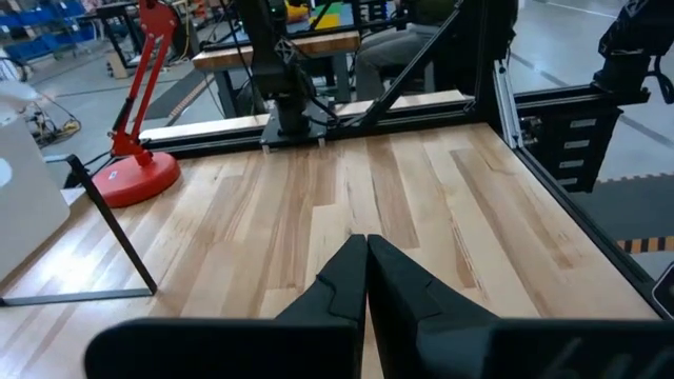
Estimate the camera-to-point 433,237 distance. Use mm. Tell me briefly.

It's roughly 415 millimeters from the lens.

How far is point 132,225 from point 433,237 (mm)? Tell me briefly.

Somewhere around 442 millimeters.

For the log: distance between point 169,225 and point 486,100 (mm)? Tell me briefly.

I get 577 millimeters.

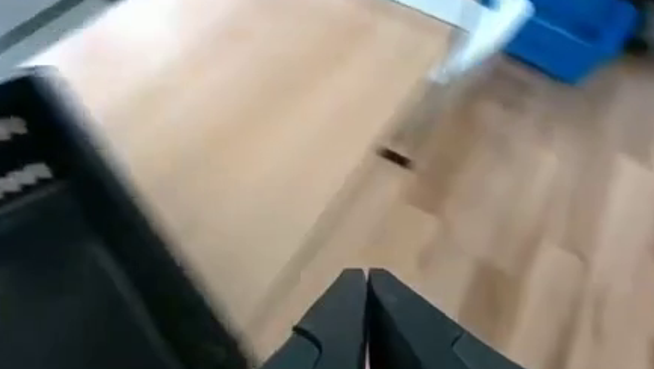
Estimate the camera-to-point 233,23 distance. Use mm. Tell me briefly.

It's roughly 324 millimeters from the lens.

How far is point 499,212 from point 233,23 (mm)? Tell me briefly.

Somewhere around 277 millimeters.

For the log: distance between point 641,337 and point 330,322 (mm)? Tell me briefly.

I get 404 millimeters.

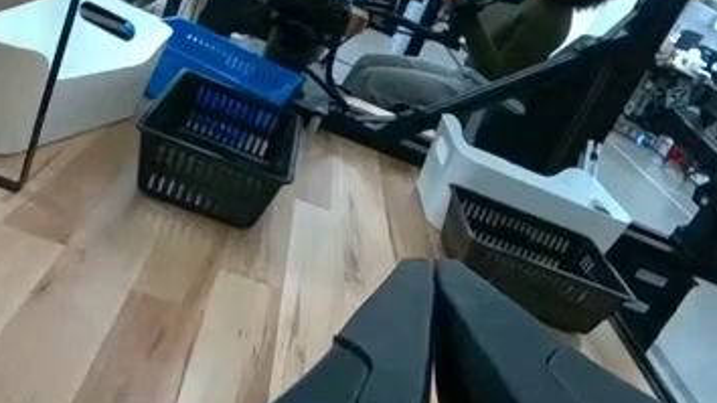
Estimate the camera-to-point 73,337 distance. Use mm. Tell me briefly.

It's roughly 337 millimeters from the lens.

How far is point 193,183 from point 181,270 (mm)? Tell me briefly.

Somewhere around 77 millimeters.

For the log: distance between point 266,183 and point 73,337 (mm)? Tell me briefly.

I get 175 millimeters.

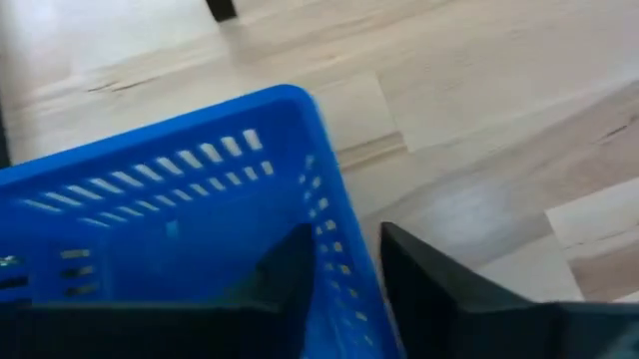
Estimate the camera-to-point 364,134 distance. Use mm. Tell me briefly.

It's roughly 164 millimeters from the lens.

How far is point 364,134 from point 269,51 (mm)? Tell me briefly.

Somewhere around 68 millimeters.

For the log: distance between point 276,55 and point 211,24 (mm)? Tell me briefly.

I get 40 millimeters.

